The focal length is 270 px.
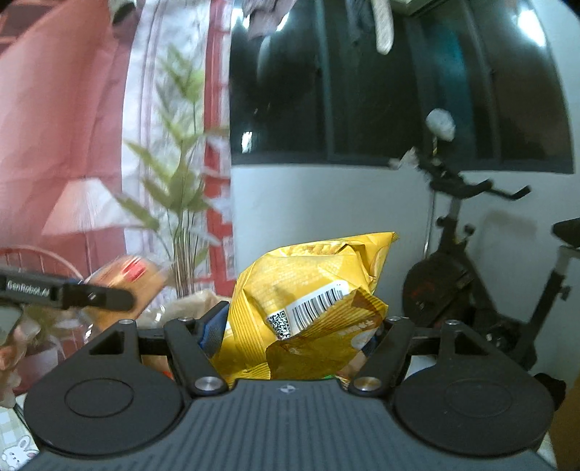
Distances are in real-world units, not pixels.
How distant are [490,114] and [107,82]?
1.682 m

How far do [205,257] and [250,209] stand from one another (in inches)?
16.49

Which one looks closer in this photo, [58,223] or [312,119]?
[58,223]

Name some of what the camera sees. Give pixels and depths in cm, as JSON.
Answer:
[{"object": "yellow snack bag", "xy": [304, 308], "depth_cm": 10.4}]

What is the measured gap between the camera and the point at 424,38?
4.388ft

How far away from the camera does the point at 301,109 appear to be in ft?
4.457

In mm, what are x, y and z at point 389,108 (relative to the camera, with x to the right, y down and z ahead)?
(637, -815, 1462)

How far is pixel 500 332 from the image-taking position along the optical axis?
0.694m

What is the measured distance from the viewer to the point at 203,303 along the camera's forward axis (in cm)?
38.0

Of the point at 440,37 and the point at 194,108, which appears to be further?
the point at 440,37

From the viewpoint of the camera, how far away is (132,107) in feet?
1.809

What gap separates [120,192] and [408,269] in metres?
1.448

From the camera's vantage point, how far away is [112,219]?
552 millimetres

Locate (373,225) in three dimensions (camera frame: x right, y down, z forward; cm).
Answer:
(45.0, -7.3, 136.4)

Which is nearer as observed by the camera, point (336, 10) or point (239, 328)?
point (239, 328)

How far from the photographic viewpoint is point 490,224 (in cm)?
105.0

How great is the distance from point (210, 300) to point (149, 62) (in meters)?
0.664

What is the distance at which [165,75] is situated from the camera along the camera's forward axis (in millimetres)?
611
